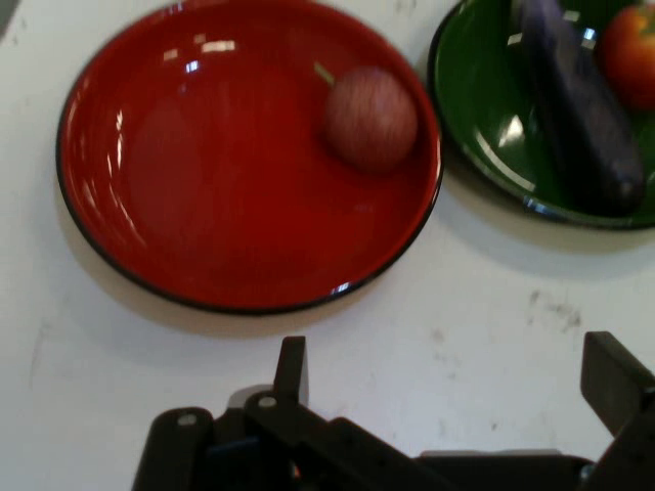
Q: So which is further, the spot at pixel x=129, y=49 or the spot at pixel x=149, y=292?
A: spot at pixel x=129, y=49
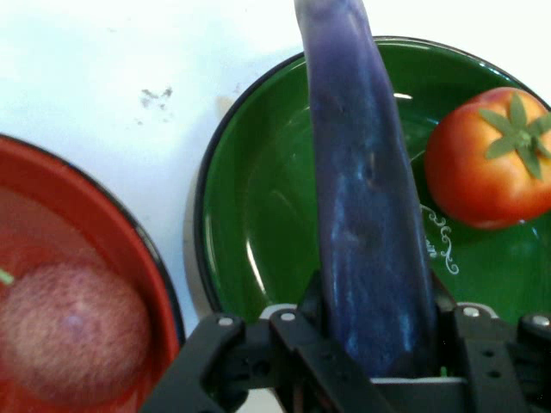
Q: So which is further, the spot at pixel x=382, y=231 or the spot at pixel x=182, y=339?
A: spot at pixel x=182, y=339
